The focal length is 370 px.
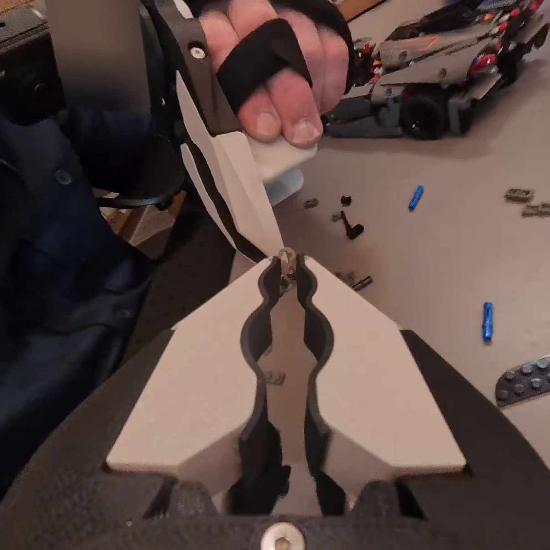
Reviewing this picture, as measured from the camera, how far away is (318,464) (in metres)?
0.074

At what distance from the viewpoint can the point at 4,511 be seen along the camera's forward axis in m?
0.056

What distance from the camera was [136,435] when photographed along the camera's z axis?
2.66 inches

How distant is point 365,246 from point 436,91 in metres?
0.150

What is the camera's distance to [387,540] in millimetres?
48

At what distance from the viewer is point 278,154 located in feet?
0.622

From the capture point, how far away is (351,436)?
0.217 feet

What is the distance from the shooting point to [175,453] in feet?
0.210

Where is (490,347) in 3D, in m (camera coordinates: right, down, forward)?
(0.122, 0.041, 0.199)

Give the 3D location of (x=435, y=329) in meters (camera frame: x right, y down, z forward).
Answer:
(0.101, 0.035, 0.222)

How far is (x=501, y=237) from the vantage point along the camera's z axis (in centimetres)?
24.1

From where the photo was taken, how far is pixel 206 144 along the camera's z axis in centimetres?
17.8

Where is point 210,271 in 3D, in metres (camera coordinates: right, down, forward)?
(-0.061, -0.002, 0.360)
